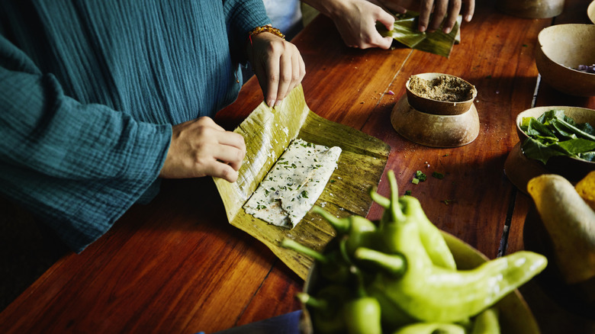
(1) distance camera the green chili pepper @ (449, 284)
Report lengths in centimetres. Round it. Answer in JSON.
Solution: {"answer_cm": 38}
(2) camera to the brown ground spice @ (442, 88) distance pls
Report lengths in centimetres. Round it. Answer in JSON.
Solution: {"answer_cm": 78}
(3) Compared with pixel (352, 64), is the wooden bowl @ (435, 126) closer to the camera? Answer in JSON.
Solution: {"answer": true}
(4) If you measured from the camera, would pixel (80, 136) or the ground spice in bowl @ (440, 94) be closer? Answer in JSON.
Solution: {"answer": "pixel (80, 136)"}
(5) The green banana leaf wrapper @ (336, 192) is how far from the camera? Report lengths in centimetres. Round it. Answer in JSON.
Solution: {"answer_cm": 73}
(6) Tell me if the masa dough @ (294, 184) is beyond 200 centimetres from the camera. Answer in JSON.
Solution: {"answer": false}
